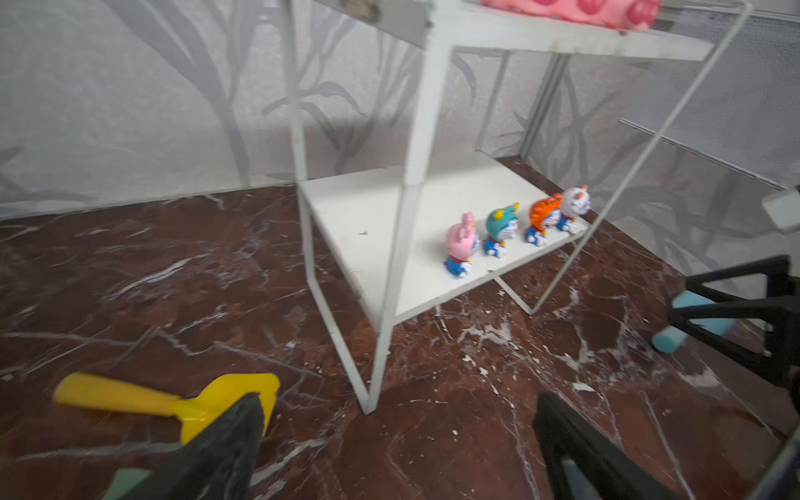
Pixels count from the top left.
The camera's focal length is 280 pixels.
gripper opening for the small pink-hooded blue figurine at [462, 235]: 25 millimetres
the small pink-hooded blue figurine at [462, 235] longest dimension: 52 millimetres
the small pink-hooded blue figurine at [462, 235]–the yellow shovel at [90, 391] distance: 378 millimetres
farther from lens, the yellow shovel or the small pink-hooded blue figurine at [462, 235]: the yellow shovel
